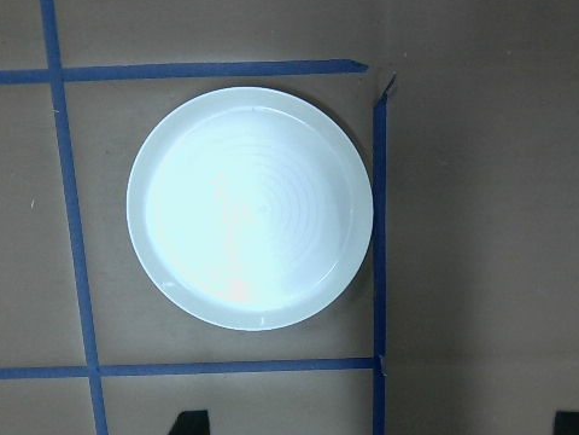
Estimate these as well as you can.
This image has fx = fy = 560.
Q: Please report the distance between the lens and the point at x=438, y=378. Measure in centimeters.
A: 45.0 cm
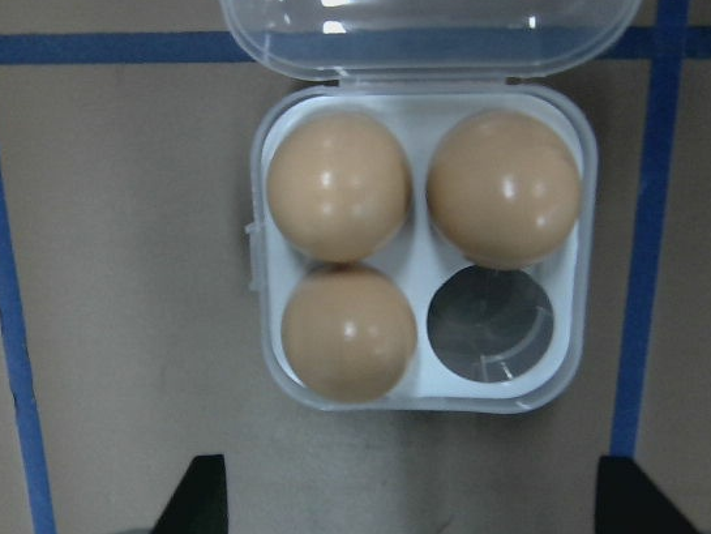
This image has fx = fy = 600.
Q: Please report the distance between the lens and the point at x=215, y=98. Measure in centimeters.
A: 20.9 cm
